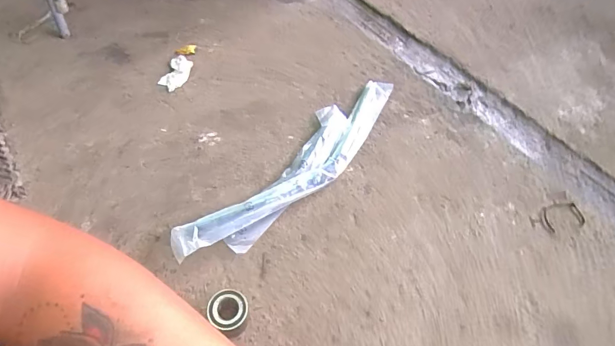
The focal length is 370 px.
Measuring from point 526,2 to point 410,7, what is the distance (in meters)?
0.332

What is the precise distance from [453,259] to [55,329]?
591 millimetres

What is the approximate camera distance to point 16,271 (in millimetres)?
195

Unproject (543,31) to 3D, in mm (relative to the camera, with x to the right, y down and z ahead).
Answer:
(634, -381, 1053)

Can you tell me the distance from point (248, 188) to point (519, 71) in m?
0.723

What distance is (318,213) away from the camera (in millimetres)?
671

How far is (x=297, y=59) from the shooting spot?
36.04 inches

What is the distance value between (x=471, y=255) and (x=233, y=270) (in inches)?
15.84

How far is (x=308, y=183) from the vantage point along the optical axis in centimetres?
66.9

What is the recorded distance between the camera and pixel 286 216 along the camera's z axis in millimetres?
661

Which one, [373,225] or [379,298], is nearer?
[379,298]

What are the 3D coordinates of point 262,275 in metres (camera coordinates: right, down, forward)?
(-0.074, 0.167, 0.597)

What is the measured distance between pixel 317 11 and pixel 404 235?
68.2cm

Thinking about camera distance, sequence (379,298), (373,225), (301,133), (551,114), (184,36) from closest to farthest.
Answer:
(379,298), (373,225), (301,133), (551,114), (184,36)

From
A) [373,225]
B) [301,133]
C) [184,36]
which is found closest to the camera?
[373,225]

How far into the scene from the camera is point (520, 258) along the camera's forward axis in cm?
65.0

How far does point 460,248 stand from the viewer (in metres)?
0.656

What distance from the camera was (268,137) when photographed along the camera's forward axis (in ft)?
2.550

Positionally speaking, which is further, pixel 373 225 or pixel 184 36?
pixel 184 36

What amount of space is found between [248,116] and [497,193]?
1.703 ft

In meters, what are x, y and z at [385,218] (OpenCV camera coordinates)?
(0.139, 0.082, 0.676)

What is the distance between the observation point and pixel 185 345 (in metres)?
0.224
